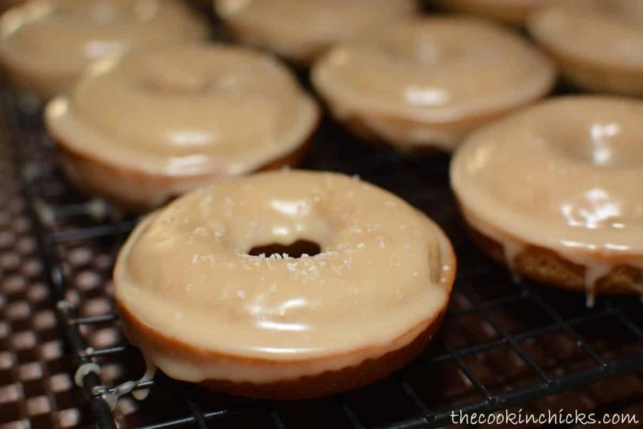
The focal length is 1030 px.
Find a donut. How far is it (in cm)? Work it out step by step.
Pixel: (283, 296)
Edges: (116, 293), (453, 275)
Apparent span = sqrt((453 - 116)^2 + (293 - 275)^2) = 337 px
Physical span: about 8.0 cm
Distance = focal length * physical span / apparent span = 1030 * 8.0 / 337 = 24.5 cm
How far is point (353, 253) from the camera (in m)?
0.25
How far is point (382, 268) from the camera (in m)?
0.25
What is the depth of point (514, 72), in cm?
34.5
